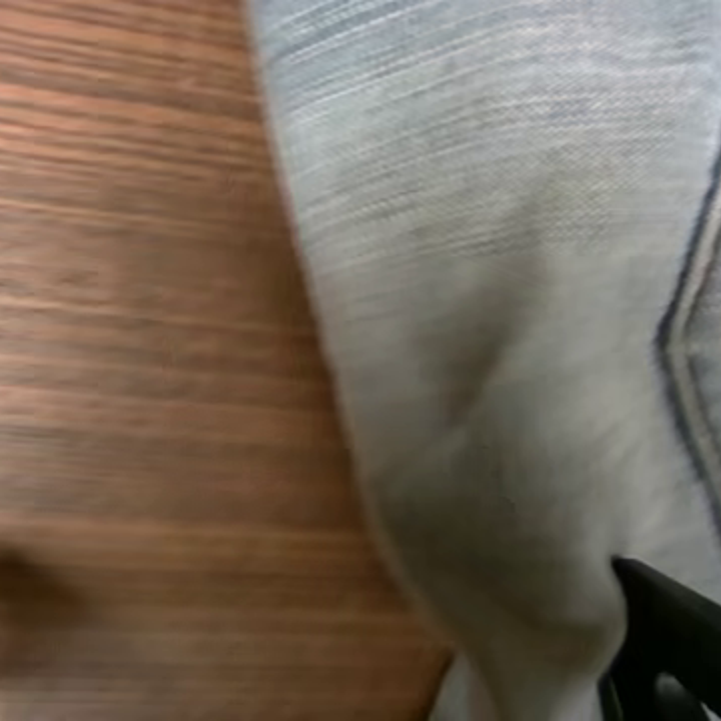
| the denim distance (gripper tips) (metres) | 0.090 |
